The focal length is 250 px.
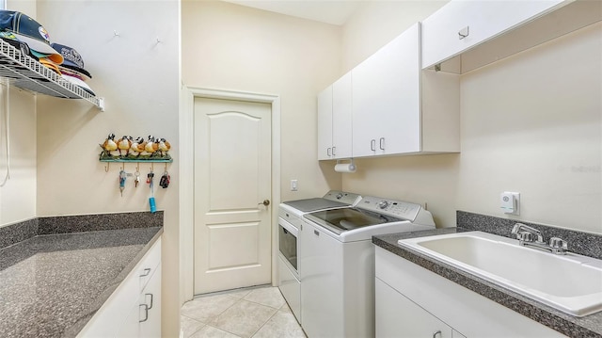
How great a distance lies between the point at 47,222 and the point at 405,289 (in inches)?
76.3

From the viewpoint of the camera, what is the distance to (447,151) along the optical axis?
148 cm

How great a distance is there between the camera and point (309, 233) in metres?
1.79

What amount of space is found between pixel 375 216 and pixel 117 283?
1.54 m

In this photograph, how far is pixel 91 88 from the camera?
146cm

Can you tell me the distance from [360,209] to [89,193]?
189 centimetres

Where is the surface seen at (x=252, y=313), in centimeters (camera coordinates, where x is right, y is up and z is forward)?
(-43, -127, 215)

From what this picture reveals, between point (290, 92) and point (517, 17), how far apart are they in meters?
1.98

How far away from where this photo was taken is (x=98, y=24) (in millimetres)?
1478

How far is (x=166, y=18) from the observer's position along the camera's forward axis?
5.23 feet

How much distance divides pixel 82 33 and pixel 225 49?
3.97 ft

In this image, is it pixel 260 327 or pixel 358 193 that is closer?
pixel 260 327

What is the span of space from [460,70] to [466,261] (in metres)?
1.10

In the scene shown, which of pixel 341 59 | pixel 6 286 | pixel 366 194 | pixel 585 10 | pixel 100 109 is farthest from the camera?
pixel 341 59

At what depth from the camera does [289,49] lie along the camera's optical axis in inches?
106

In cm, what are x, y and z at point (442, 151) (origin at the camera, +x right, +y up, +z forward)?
(85, 11, 147)

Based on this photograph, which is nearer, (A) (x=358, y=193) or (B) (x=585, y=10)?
(B) (x=585, y=10)

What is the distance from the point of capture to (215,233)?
8.22ft

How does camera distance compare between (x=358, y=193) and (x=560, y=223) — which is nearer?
(x=560, y=223)

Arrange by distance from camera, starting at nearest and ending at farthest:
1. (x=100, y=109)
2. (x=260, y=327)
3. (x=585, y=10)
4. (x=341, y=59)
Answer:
(x=585, y=10), (x=100, y=109), (x=260, y=327), (x=341, y=59)

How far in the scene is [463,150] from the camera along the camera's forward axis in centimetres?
150

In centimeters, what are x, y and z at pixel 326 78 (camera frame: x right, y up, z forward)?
(30, 104, 283)

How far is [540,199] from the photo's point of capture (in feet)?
3.75
